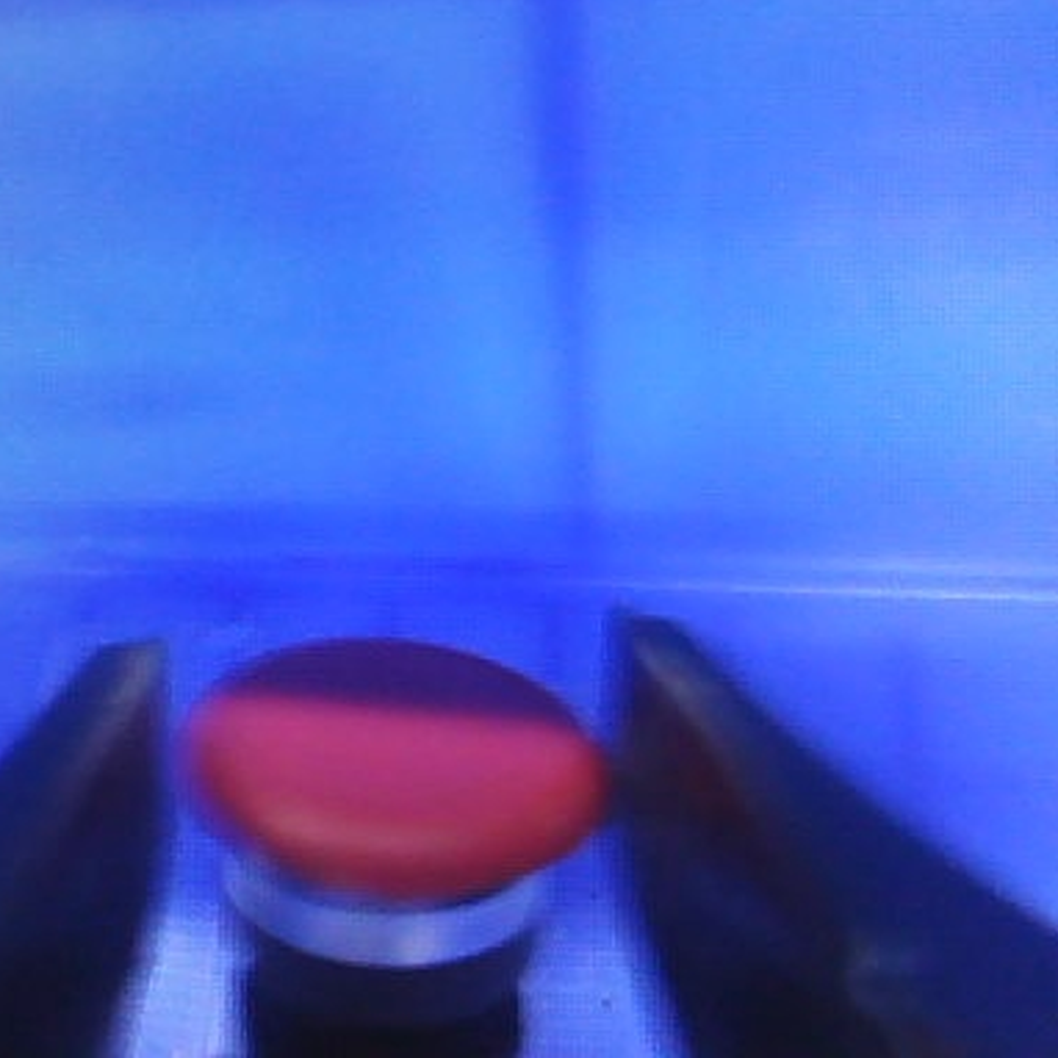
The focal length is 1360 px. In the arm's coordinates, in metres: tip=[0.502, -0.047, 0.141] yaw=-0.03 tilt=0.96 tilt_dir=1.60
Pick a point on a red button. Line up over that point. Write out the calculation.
Red button: pixel (397, 768)
Going straight down, the gripper lands at: (394, 735)
Offset right in the picture ~ 0.001 m
Offset up in the picture ~ -0.007 m
Picture right, in the arm's axes = (cos(yaw), sin(yaw)) = (cos(-0.03), sin(-0.03)) = (1.000, -0.030)
Picture up, in the arm's axes = (-sin(yaw), cos(yaw)) = (0.030, 1.000)
Move = offset right * picture right + offset up * picture up = 0.001 * (1.000, -0.030) + (-0.007) * (0.030, 1.000) = (0.001, -0.007) m
Goal = tip + move = (0.502, -0.047) + (0.001, -0.007) = (0.503, -0.054) m
Distance to move = sqrt(0.001**2 + (-0.007)**2) = 0.007 m
Lined up before the move (within 0.02 m)? 0.007 < 0.02, so yes
